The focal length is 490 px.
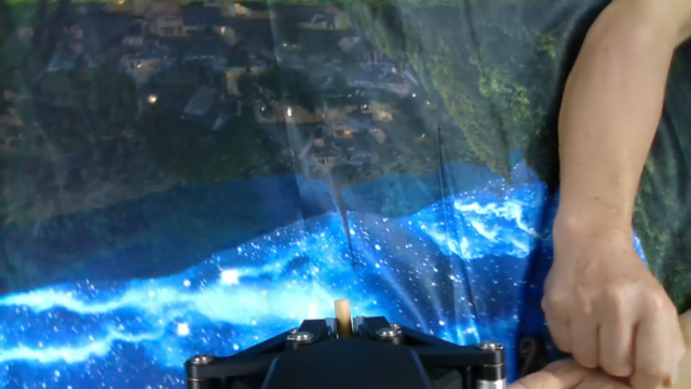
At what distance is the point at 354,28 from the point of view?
487 millimetres

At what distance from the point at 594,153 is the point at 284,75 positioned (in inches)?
12.30

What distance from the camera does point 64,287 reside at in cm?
34.3

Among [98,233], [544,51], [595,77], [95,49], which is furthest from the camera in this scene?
[544,51]

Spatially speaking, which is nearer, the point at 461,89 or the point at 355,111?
the point at 355,111

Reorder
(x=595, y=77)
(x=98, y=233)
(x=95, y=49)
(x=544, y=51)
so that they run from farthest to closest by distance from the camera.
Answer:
(x=544, y=51)
(x=595, y=77)
(x=95, y=49)
(x=98, y=233)

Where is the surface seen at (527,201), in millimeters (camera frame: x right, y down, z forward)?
(185, 19, 489)

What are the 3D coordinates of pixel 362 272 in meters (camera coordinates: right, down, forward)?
(0.005, 0.081, 0.409)

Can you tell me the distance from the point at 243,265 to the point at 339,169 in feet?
0.422

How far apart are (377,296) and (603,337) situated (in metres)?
0.182

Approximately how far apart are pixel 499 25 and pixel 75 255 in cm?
51.1

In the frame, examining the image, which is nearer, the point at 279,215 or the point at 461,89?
the point at 279,215

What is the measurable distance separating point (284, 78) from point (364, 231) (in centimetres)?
17.0

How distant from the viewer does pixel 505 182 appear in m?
0.491

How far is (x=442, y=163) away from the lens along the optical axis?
0.475 meters

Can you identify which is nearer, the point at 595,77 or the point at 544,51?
the point at 595,77

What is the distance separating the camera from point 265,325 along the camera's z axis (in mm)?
376

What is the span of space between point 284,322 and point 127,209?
0.162 meters

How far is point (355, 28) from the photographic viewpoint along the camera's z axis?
487 mm

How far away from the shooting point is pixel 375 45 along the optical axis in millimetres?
489

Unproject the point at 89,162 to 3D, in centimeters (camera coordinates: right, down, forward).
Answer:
(-22.5, -1.7, 37.2)

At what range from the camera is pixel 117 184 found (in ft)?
1.227

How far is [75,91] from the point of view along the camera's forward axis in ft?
1.259
